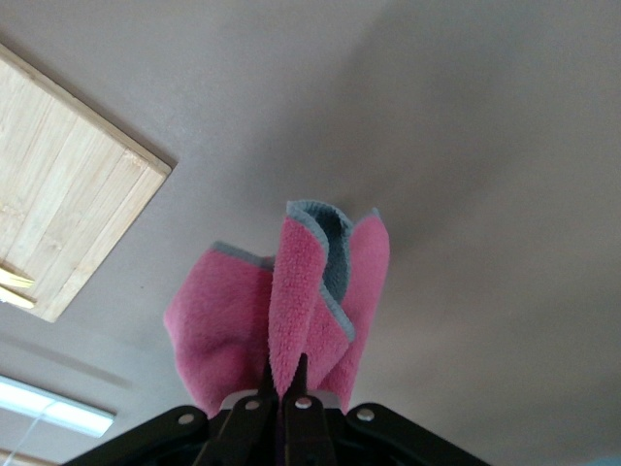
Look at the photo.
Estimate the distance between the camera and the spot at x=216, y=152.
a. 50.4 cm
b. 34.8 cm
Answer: b
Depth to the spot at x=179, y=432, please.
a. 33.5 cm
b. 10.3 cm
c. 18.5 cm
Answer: b
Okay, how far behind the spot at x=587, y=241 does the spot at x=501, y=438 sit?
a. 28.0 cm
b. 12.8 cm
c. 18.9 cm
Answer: a
